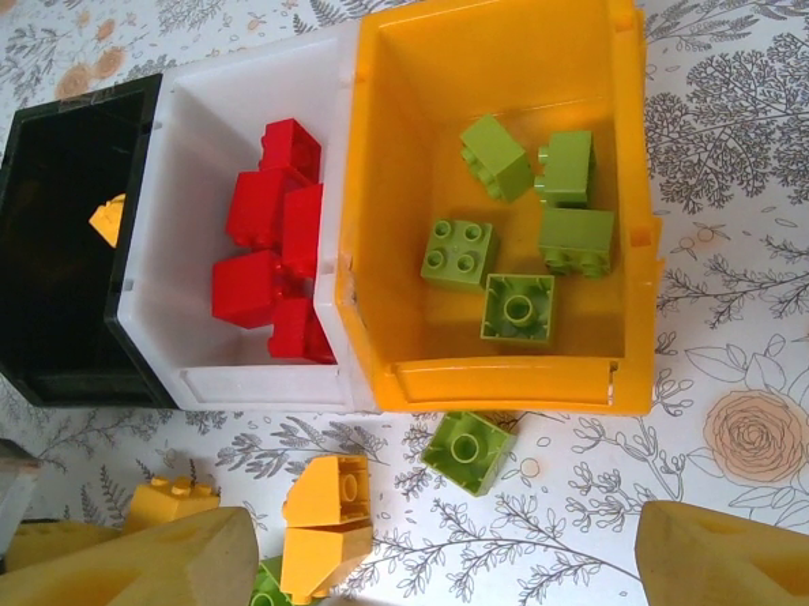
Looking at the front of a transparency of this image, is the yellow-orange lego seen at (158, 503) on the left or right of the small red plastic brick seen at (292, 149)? left
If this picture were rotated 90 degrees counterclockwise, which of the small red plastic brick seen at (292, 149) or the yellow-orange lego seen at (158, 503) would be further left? the small red plastic brick
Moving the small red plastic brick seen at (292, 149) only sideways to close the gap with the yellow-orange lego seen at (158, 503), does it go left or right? left
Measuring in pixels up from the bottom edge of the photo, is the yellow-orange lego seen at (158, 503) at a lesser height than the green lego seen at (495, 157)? yes
